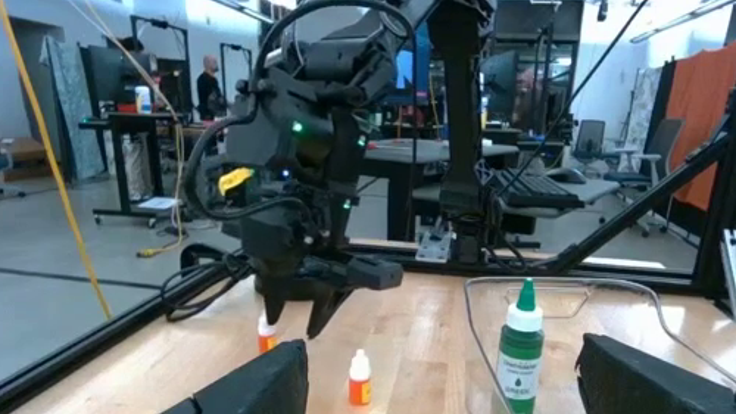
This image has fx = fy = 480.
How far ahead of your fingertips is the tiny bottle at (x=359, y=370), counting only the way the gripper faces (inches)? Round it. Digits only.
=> 11
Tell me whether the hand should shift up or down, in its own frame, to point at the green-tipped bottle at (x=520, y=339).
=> down
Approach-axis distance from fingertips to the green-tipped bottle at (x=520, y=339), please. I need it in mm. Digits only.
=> 249
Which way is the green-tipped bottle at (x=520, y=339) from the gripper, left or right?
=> right
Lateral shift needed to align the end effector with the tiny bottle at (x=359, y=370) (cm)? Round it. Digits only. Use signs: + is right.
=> -4
